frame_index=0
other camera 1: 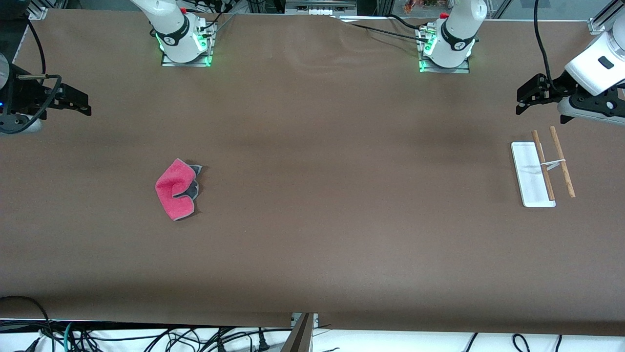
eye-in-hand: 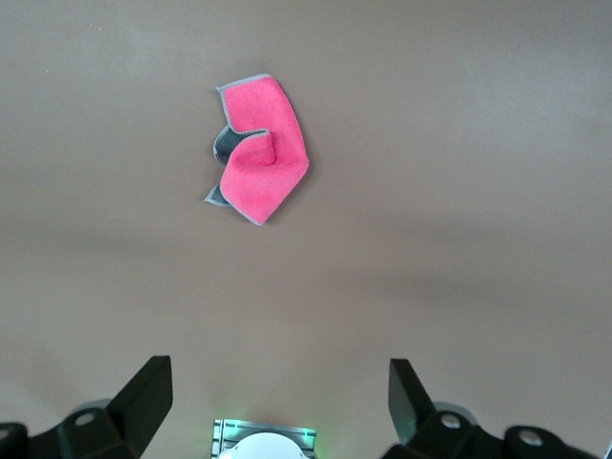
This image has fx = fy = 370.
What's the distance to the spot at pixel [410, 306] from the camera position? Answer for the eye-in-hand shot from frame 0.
0.630 m.
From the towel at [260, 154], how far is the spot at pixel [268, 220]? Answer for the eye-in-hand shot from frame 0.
0.106 m.
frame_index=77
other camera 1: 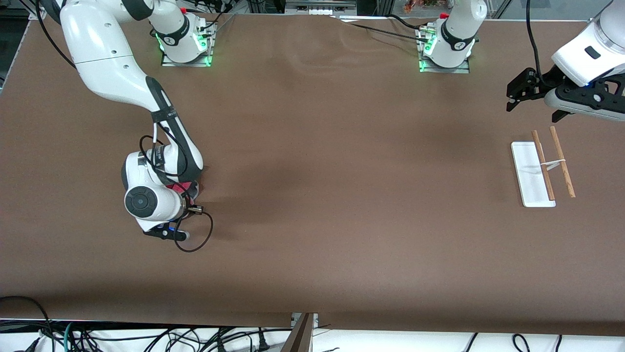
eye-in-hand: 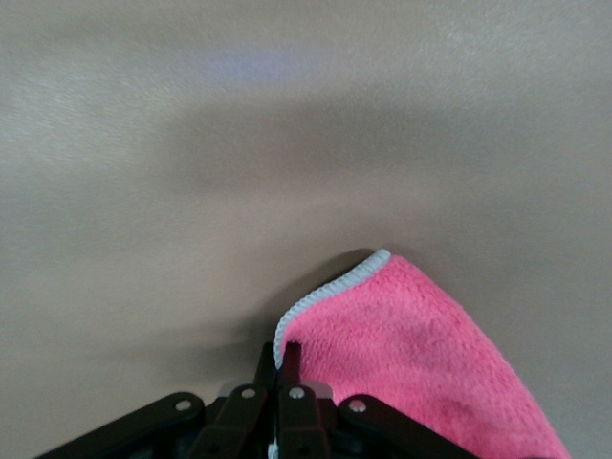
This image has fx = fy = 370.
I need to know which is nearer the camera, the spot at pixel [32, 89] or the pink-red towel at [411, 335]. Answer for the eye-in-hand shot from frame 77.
The spot at pixel [32, 89].
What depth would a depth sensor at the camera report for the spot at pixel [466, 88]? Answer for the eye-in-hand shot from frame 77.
0.139 m.
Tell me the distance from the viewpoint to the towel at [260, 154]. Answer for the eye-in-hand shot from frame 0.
0.540 m.
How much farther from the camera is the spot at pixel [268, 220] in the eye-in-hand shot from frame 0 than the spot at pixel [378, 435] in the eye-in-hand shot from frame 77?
0.490 m.
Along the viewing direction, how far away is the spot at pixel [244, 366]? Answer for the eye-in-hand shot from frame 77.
0.162 m.
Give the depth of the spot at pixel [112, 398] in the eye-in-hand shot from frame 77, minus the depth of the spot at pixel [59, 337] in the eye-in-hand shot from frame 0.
-0.488 m.
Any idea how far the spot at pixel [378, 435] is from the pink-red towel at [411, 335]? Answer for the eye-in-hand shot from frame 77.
0.061 m.
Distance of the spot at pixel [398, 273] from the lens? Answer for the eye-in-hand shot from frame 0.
0.612 m.
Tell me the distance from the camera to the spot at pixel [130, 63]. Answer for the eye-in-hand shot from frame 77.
0.124 m.
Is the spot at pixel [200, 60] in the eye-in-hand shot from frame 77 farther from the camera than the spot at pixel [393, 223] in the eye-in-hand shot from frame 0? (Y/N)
N.
